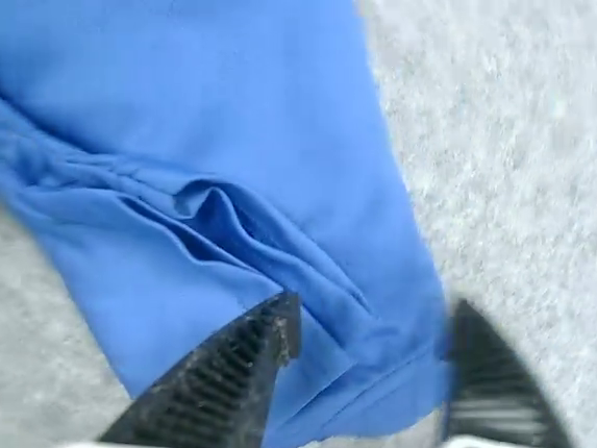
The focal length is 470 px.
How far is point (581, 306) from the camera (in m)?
0.239
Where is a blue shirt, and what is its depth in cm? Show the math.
Position in the image: (207, 189)
Endpoints: (27, 227), (417, 227)
Apparent size = 417 - 27 = 390 px
Real size ~ 14.1 cm
Distance = focal length * real size / apparent size = 470 * 14.1 / 390 = 17.0 cm
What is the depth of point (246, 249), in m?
0.170
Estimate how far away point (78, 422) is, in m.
0.179
